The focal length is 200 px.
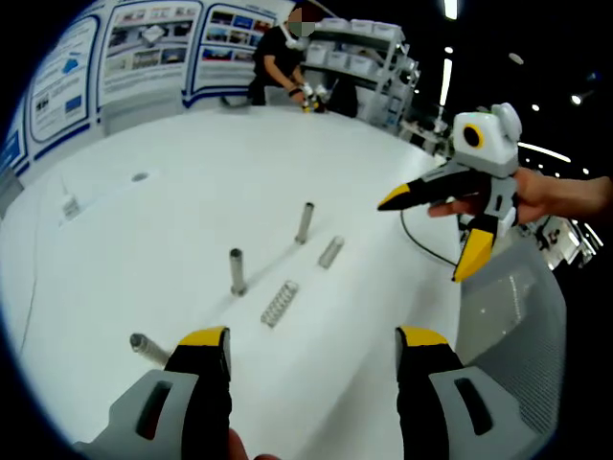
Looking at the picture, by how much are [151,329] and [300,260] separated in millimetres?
187

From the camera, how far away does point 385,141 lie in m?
1.03

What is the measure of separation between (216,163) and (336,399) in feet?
1.46

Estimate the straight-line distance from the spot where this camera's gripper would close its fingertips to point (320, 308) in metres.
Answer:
0.09

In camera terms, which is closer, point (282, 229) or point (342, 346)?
point (342, 346)

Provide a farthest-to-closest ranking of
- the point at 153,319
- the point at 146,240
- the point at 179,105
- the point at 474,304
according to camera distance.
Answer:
the point at 179,105 > the point at 474,304 > the point at 146,240 > the point at 153,319

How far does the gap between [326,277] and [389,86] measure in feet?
10.84

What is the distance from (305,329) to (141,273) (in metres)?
0.19

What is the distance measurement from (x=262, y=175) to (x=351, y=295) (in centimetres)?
28.1

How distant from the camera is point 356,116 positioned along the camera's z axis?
2.01 meters

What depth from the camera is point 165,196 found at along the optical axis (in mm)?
270

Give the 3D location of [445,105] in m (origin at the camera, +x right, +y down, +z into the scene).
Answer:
(3.790, -3.591, 3.868)

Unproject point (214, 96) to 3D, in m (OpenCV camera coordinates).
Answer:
(-1.062, -1.536, 1.691)

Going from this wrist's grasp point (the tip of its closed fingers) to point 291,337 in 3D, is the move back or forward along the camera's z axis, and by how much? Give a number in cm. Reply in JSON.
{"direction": "forward", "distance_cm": 5.7}

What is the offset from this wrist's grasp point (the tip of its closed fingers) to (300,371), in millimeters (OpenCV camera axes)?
(-12, 61, 34)

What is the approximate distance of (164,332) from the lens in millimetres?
138

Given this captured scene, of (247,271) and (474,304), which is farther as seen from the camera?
(474,304)

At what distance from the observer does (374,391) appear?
5.61 inches

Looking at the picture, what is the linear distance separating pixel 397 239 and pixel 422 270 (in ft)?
0.23

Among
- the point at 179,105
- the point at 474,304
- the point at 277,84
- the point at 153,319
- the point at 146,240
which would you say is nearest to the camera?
the point at 153,319

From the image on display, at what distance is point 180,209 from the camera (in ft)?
0.85

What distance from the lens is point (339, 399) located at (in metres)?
0.13

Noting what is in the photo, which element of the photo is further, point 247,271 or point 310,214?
point 310,214

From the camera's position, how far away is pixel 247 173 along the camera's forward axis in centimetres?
37.3

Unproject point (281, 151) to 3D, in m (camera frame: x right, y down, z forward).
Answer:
(-0.075, -0.217, 0.500)

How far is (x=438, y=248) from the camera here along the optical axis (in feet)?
1.12

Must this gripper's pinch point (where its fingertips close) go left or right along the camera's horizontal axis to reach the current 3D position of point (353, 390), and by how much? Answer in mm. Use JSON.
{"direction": "right", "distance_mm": 36}
